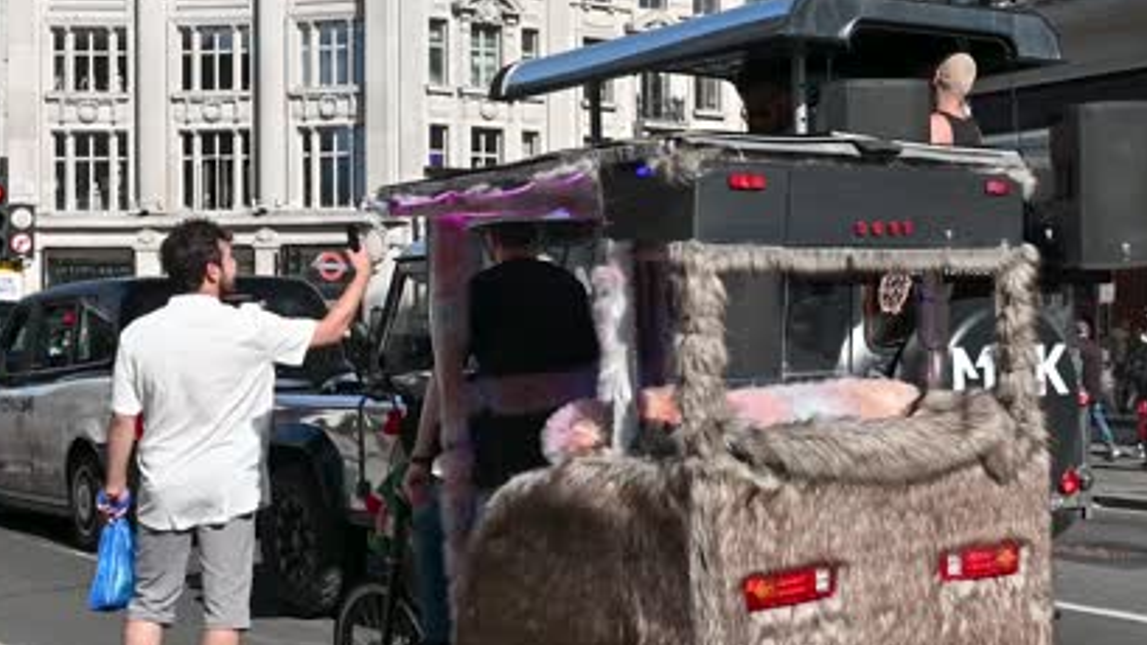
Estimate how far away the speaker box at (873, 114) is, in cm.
527.7
